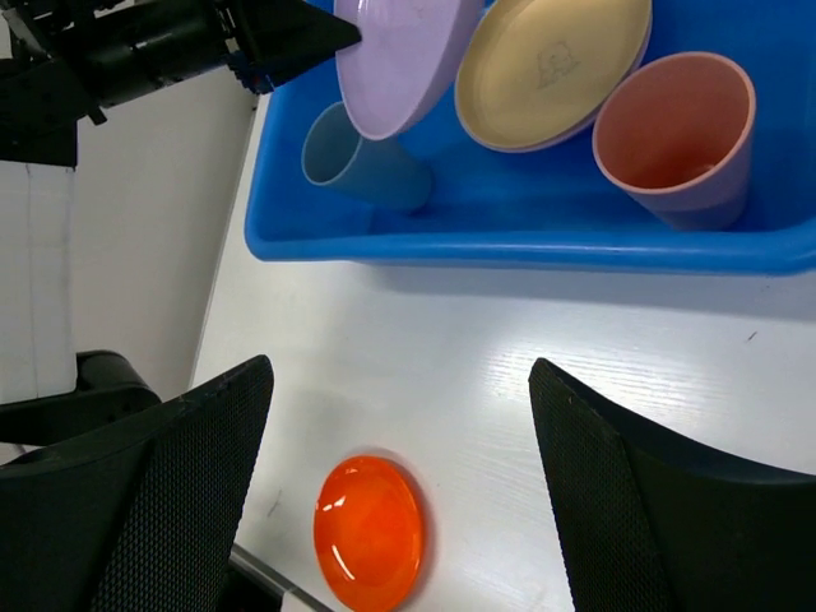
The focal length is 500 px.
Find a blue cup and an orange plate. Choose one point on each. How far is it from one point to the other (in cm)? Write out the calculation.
Blue cup: at (370, 171), depth: about 48.3 cm
Orange plate: at (370, 529), depth: about 51.7 cm
Offset in the image plane: about 36.2 cm
Depth offset = 51.7 - 48.3 = 3.4 cm
Straight-line distance = sqrt(offset in the image plane^2 + depth offset^2) = sqrt(36.2^2 + 3.4^2) = 36.4 cm
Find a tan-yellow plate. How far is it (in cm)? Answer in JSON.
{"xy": [542, 64], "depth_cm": 49.3}
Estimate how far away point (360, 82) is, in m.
0.375
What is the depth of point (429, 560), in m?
0.477
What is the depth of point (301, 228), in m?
0.554
